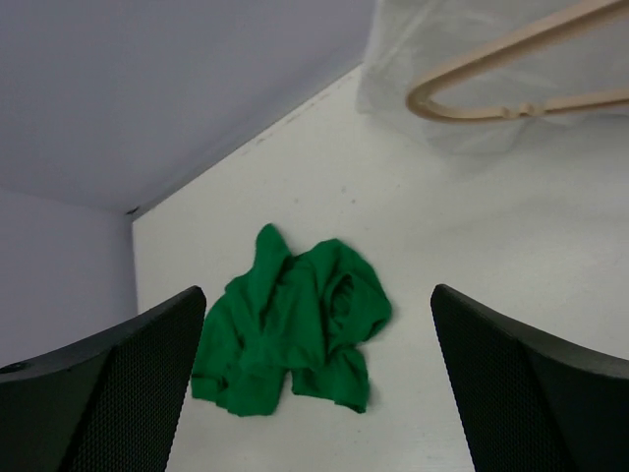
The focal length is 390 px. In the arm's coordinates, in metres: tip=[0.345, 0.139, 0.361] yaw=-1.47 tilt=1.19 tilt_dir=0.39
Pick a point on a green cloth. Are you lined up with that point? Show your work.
Green cloth: at (296, 315)
Where the gripper would land, going straight down: (503, 313)
Gap right in the image ~ -0.250 m
Gap up in the image ~ 0.002 m
Image right, in the arm's axes = (cos(yaw), sin(yaw)) = (cos(-1.47), sin(-1.47)) = (0.101, -0.995)
Image up, in the arm's axes = (-sin(yaw), cos(yaw)) = (0.995, 0.101)
Move = gap right * image right + gap up * image up = -0.250 * (0.101, -0.995) + 0.002 * (0.995, 0.101) = (-0.023, 0.249) m
New position = tip + move = (0.345, 0.139) + (-0.023, 0.249) = (0.322, 0.388) m
Distance to move = sqrt((-0.023)**2 + 0.249**2) = 0.250 m
Lined up (within 0.02 m)? 0.250 >= 0.02, so no
